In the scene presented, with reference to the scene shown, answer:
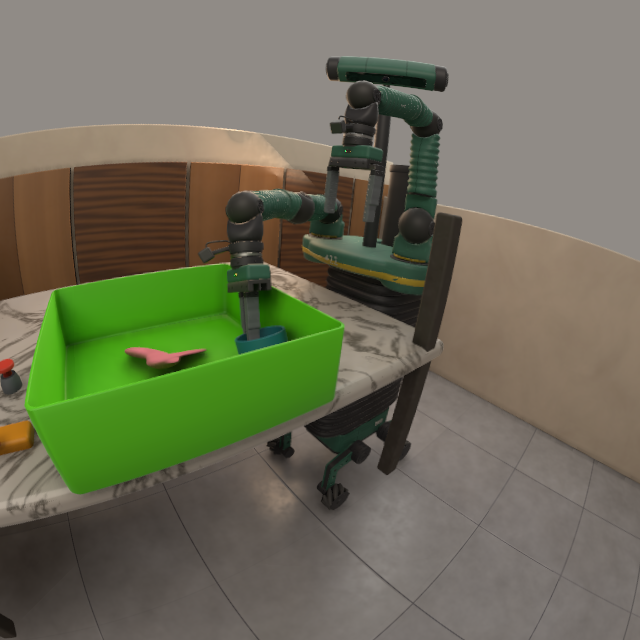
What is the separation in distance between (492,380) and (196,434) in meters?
2.108

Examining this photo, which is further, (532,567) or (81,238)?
(81,238)

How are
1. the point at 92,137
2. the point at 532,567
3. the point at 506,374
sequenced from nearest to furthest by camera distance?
the point at 532,567 → the point at 92,137 → the point at 506,374

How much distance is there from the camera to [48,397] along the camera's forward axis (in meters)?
0.301

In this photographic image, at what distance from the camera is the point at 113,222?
48.23 inches

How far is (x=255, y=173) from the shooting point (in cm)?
162.0

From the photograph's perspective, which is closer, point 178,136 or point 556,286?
point 178,136

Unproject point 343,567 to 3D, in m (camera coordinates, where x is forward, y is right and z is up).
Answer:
(0.921, 0.088, -0.929)

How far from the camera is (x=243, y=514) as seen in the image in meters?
1.108

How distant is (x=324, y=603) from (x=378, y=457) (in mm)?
821

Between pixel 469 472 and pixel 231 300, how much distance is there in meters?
1.457

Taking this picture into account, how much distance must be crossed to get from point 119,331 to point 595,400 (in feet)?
7.647

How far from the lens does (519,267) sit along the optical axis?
5.470ft

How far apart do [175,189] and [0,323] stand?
1.052m

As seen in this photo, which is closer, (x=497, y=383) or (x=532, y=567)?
(x=532, y=567)

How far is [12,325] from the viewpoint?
595 mm

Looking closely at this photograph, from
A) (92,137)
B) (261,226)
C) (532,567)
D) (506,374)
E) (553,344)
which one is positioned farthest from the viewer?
(506,374)

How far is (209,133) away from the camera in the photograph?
4.506 ft

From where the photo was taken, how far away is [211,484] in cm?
122.6

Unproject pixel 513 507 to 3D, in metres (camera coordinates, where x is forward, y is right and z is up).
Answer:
(1.144, 0.951, -0.922)

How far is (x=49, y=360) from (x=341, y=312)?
2.421 feet

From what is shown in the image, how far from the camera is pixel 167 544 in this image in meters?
0.898

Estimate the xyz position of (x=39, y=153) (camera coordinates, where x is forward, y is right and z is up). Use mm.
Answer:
(858, -1255, 745)
